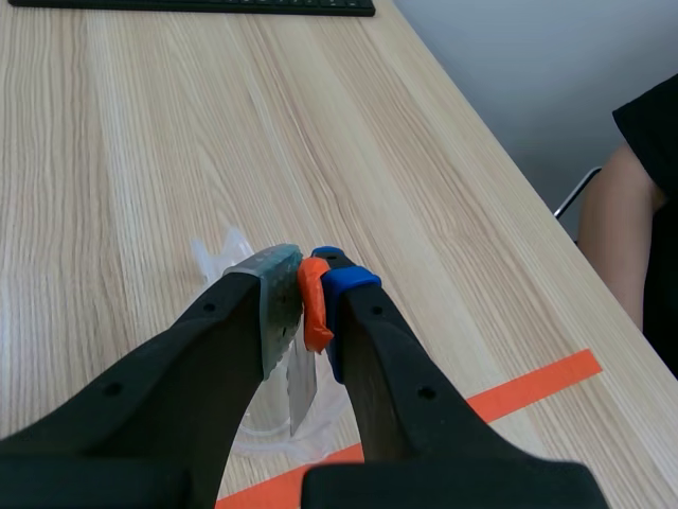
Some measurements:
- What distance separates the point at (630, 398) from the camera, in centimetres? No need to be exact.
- about 33 cm
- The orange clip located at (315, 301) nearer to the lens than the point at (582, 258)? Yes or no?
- yes
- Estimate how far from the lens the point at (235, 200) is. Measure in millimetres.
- about 350 mm
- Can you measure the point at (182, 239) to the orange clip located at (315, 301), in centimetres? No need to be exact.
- about 25 cm
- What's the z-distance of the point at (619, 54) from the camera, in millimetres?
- about 610 mm
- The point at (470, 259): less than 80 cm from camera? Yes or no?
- yes
